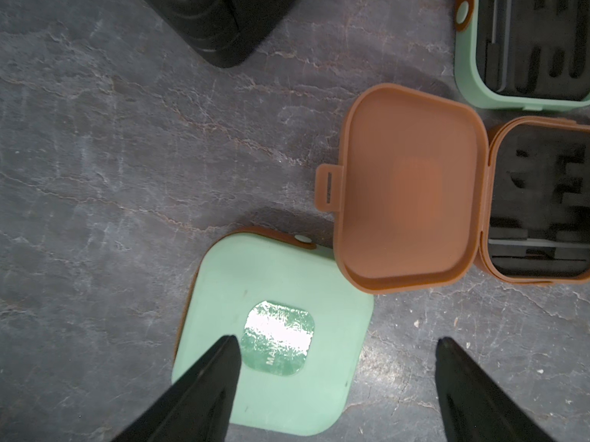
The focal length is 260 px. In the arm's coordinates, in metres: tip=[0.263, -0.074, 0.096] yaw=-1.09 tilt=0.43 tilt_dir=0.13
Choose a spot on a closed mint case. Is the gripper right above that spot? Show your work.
Closed mint case: at (282, 274)
Spot straight below the gripper: (318, 290)
Gap right in the image ≈ -0.022 m
Gap up in the image ≈ 0.010 m
Image right, in the arm's axes = (cos(yaw), sin(yaw)) = (cos(-1.09), sin(-1.09)) = (0.462, -0.887)
Image up, in the arm's axes = (-sin(yaw), cos(yaw)) = (0.887, 0.462)
Move = gap right × image right + gap up × image up = -0.022 × (0.462, -0.887) + 0.010 × (0.887, 0.462) = (-0.001, 0.024) m
Target = tip + move = (0.263, -0.074) + (-0.001, 0.024) = (0.262, -0.050) m
Distance to move = √((-0.001)² + 0.024²) = 0.024 m
Lined up (within 0.02 m)? 0.024 ≥ 0.02, so no
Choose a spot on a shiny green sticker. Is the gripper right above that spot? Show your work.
Shiny green sticker: at (277, 338)
Spot straight below the gripper: (318, 290)
Gap right in the image ≈ -0.025 m
Gap up in the image ≈ -0.026 m
Image right, in the arm's axes = (cos(yaw), sin(yaw)) = (cos(-1.09), sin(-1.09)) = (0.462, -0.887)
Image up, in the arm's axes = (-sin(yaw), cos(yaw)) = (0.887, 0.462)
Move = gap right × image right + gap up × image up = -0.025 × (0.462, -0.887) + (-0.026) × (0.887, 0.462) = (-0.035, 0.010) m
Target = tip + move = (0.263, -0.074) + (-0.035, 0.010) = (0.228, -0.064) m
Distance to move = √((-0.035)² + 0.010²) = 0.036 m
Lined up (within 0.02 m)? 0.036 ≥ 0.02, so no
